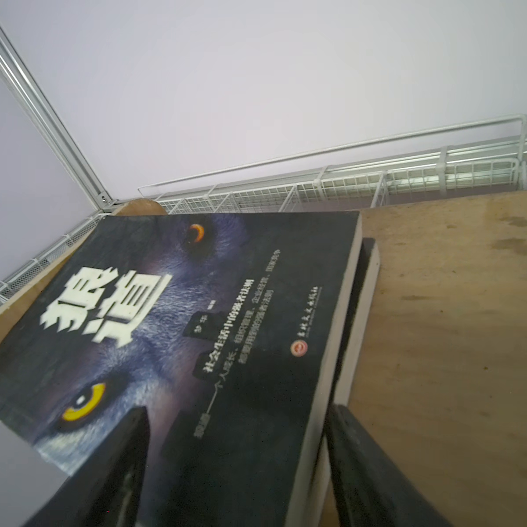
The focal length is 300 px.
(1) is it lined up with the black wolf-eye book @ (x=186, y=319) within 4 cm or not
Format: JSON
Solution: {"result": true}
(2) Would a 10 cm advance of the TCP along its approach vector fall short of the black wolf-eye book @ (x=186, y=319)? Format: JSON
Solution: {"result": false}
